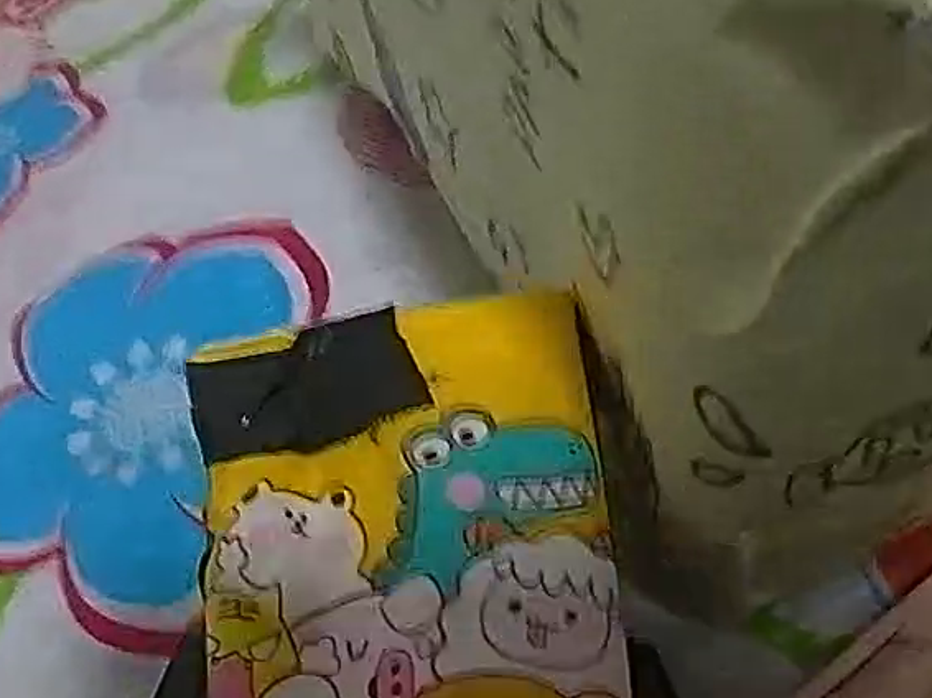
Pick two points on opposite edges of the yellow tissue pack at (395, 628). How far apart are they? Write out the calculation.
True size ≈ 4.4 cm
Edge pixels: (206, 643), (620, 612)
Apparent size = √((620 − 206)² + (643 − 612)²) = 415 px
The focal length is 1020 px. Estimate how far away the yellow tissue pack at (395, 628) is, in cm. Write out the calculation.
Depth = focal length × true size / apparent size = 1020 × 4.4 / 415 = 10.8 cm
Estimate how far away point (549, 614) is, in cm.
10.3
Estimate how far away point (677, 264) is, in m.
0.08
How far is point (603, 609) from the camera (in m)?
0.10
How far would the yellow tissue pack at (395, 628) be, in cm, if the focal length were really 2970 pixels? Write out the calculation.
Depth = focal length × true size / apparent size = 2970 × 4.4 / 415 = 31.5 cm
